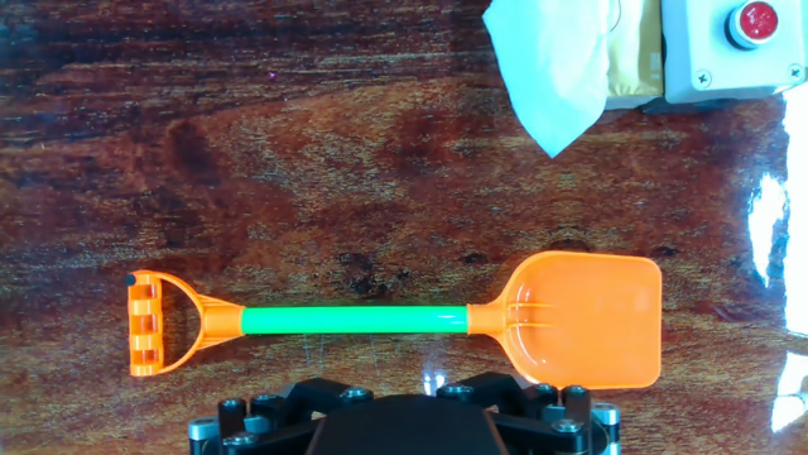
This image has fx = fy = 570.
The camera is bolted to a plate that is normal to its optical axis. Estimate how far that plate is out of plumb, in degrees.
89 degrees

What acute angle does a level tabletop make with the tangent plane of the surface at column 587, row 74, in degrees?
18 degrees

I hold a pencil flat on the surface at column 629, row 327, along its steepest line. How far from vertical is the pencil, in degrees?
84 degrees

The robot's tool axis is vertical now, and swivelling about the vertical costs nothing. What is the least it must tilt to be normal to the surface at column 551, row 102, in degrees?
56 degrees

